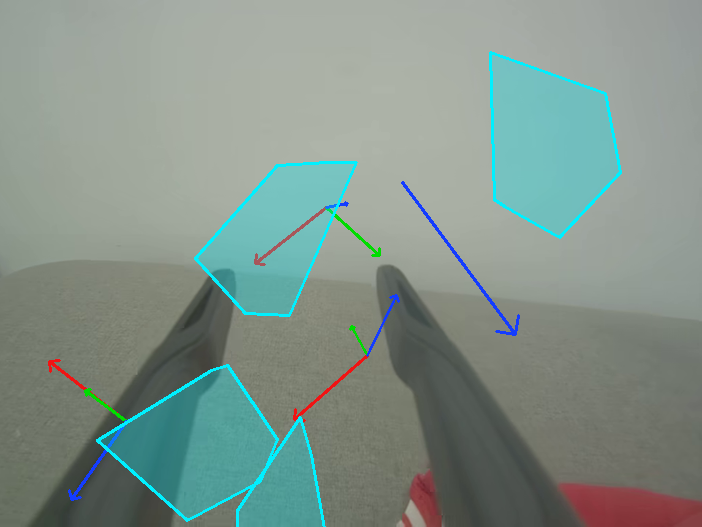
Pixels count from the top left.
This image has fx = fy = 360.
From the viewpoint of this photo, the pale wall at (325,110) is 21 in away.
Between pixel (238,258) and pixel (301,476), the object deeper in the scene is pixel (238,258).
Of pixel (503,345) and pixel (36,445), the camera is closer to pixel (36,445).
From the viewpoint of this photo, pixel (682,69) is 21 in away.
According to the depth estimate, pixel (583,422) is 11 in from the camera.
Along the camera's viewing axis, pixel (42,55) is 19 in out.
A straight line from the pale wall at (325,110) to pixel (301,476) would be 19 in long.
